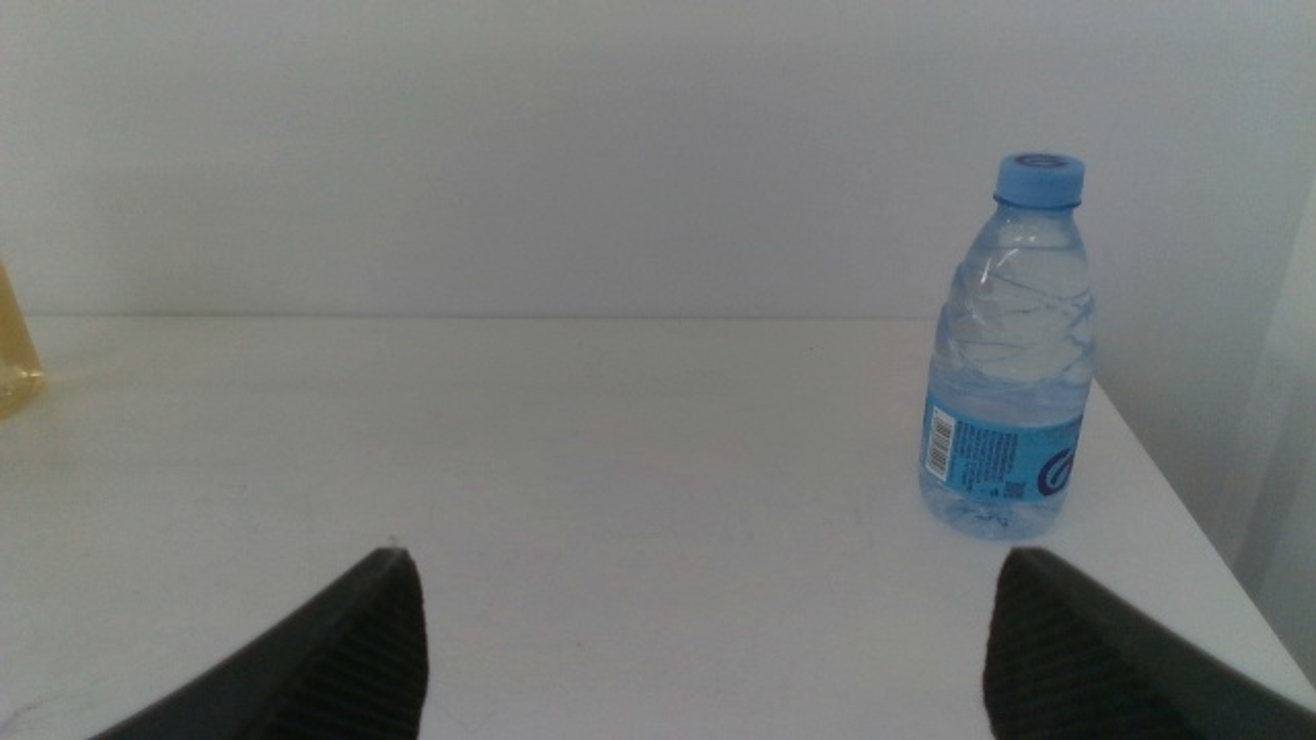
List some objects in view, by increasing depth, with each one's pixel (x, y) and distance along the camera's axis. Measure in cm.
- blue plastic water bottle: [1012, 360]; 37.6 cm
- yellow translucent object: [21, 377]; 56.5 cm

